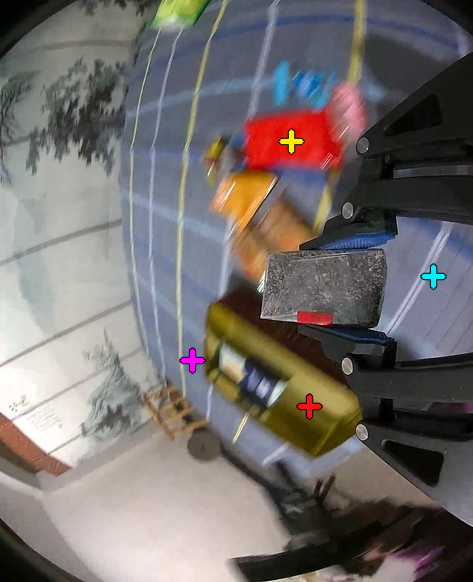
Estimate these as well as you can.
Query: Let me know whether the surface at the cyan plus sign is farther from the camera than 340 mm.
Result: nope
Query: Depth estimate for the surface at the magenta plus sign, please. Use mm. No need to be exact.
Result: Looks like 489 mm.
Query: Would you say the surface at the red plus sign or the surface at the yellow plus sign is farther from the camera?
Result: The farther one is the surface at the red plus sign.
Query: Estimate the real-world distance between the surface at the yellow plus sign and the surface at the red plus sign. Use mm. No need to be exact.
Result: About 336 mm.
